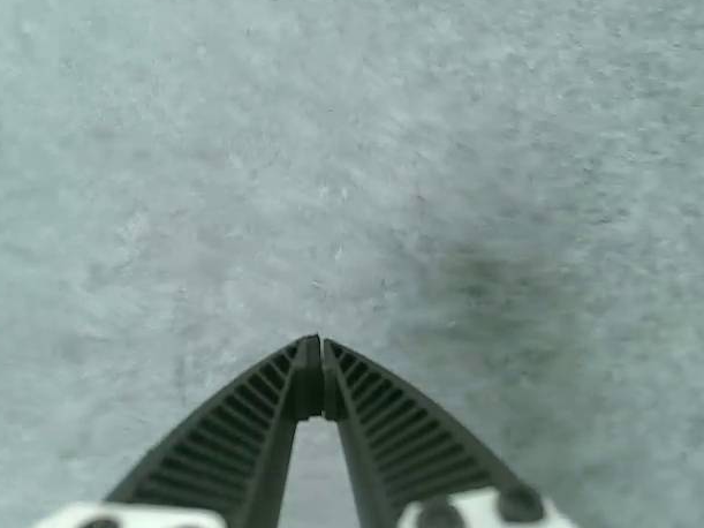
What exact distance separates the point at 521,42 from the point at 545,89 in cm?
4.1

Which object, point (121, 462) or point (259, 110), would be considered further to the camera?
point (259, 110)

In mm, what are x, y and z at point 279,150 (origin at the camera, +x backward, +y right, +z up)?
(-344, -48, 75)

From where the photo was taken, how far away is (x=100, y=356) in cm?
30.7

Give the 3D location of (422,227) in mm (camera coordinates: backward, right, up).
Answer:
(-320, 43, 22)

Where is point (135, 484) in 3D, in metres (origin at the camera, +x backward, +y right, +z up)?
(-0.081, -0.034, -0.034)

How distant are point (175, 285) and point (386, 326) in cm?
13.1

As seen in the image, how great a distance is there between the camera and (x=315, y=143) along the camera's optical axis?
344 mm

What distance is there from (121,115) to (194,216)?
0.10 metres

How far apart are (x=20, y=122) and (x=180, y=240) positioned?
0.16m

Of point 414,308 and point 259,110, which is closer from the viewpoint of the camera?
point 414,308

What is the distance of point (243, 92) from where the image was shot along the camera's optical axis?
0.36 metres

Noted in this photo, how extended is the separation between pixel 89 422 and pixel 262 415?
0.791 feet

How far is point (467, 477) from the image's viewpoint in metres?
0.08

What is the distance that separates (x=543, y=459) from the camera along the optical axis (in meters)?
0.28

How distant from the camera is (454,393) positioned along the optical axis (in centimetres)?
28.8

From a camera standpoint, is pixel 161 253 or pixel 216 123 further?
pixel 216 123

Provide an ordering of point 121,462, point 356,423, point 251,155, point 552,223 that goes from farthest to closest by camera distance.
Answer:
point 251,155
point 552,223
point 121,462
point 356,423

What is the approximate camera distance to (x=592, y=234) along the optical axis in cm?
31.1

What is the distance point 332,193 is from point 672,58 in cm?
24.3

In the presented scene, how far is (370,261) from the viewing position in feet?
1.03

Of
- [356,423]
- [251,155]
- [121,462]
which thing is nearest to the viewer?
[356,423]

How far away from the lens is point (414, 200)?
326 millimetres
